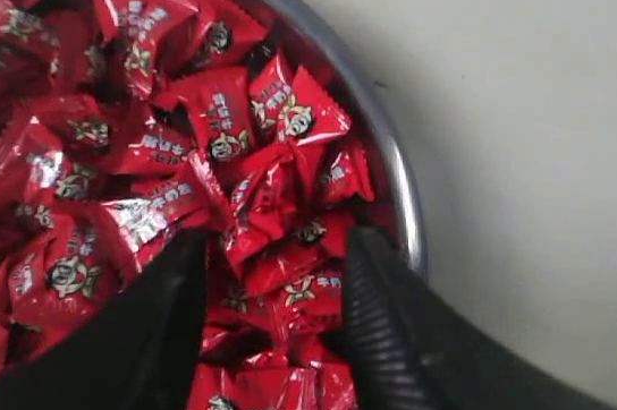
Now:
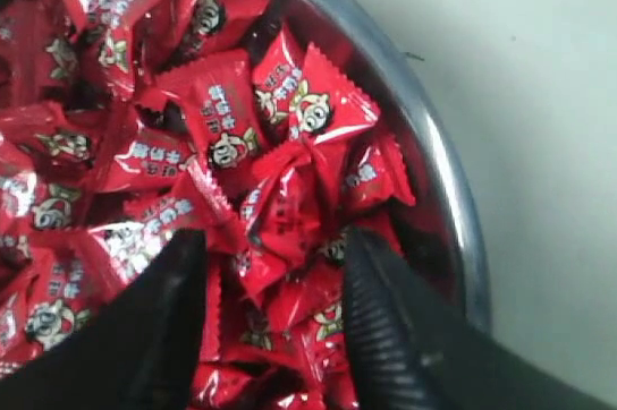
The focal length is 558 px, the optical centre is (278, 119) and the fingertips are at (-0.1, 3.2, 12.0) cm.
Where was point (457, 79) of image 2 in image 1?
[414, 105]
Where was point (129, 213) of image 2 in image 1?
[137, 192]
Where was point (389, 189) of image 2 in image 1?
[354, 187]
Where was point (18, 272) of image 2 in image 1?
[36, 235]
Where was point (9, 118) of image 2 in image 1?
[47, 105]
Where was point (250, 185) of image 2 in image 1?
[240, 176]
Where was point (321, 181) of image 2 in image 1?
[300, 176]
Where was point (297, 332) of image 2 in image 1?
[269, 300]
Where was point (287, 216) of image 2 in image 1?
[270, 201]
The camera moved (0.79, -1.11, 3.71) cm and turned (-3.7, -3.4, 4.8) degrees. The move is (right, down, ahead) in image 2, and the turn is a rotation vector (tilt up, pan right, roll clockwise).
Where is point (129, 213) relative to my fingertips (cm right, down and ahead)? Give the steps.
Same point in image 1: (137, 192)
Lens distortion: small
Corrected for the turn = (137, 192) rotated by (3.7, 3.4, -4.8) degrees = (178, 165)
Parallax in x = 178 - 129 = 49 px
Pixels from centre = 178 - 278 = -100 px
Depth = (focal length × move right - pixels from centre × move ahead) / parallax = (558 × 0.79 - (-100) × 3.71) / 49 = (440.82 - (-371)) / 49 = 811.82 / 49 = 16.6 cm
Right of the camera = (x - centre x) × depth / focal length = (129 - 278) × 16.6 / 558 = -4.4 cm
Down from the camera = (y - centre y) × depth / focal length = (213 - 119) × 16.6 / 558 = 2.8 cm
Offset = (right, down, depth) - fingertips = (-4.4, 2.8, 16.6) - (-0.1, 3.2, 12.0) = (-4.3, -0.4, 4.6) cm
Between the fingers? no
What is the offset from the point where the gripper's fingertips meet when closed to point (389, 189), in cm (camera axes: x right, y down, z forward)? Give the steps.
Same point in image 1: (354, 187)
Lens distortion: small
Corrected for the turn = (354, 187) rotated by (3.7, 3.4, -4.8) degrees = (391, 143)
Parallax in y = 143 - 189 = -46 px
Pixels from centre = 143 - 119 = 24 px
Depth = (focal length × move down - pixels from centre × move ahead) / parallax = (558 × (-1.11) - 24 × 3.71) / (-46) = (-619.38 - 89.04) / (-46) = -708.42 / (-46) = 15.4 cm
Right of the camera = (x - centre x) × depth / focal length = (389 - 278) × 15.4 / 558 = 3.1 cm
Down from the camera = (y - centre y) × depth / focal length = (189 - 119) × 15.4 / 558 = 1.9 cm
Offset = (right, down, depth) - fingertips = (3.1, 1.9, 15.4) - (-0.1, 3.2, 12.0) = (3.2, -1.3, 3.4) cm
Between the fingers? no
